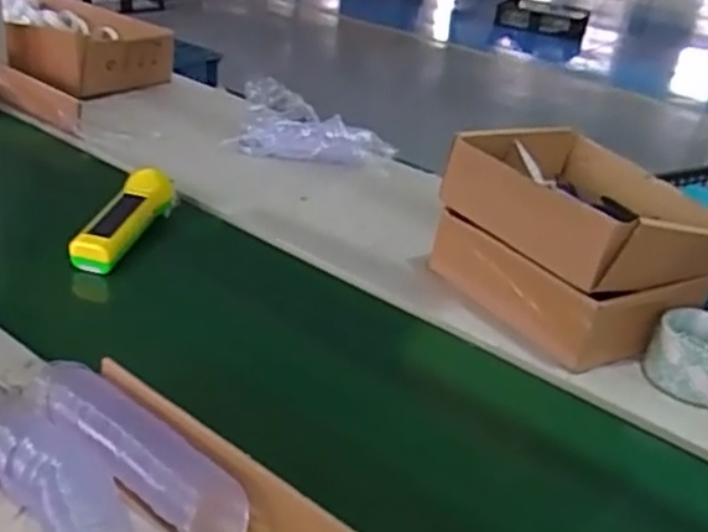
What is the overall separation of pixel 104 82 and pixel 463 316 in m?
0.760

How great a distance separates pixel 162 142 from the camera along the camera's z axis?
3.485ft

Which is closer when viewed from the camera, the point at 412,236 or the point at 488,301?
the point at 488,301

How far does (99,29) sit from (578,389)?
3.385 feet

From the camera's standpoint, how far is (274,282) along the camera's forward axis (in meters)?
0.789

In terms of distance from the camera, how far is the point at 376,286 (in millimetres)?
810

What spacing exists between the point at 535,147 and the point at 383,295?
0.255 meters

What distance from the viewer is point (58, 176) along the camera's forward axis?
1.065m

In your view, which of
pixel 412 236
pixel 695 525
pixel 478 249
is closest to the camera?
pixel 695 525

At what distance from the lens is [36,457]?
1.550 feet

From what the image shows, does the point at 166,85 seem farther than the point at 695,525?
Yes

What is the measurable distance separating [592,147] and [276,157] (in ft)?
1.330

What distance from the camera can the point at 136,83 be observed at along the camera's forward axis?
125.9 centimetres

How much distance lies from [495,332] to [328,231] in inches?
9.72

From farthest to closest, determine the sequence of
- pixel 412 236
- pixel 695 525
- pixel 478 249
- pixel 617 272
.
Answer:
pixel 412 236 → pixel 478 249 → pixel 617 272 → pixel 695 525

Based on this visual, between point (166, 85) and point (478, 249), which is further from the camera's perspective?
point (166, 85)

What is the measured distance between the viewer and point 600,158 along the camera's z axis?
2.939 feet

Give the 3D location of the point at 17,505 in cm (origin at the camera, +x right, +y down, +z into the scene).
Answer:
(-21.4, 15.3, 47.5)

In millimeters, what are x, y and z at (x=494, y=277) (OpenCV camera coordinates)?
(134, 12, 768)

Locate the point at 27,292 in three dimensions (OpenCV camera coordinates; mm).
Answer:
(-418, 34, 971)

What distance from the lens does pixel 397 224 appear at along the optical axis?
905mm

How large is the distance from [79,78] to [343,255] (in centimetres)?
63.5

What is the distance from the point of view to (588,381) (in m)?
0.703
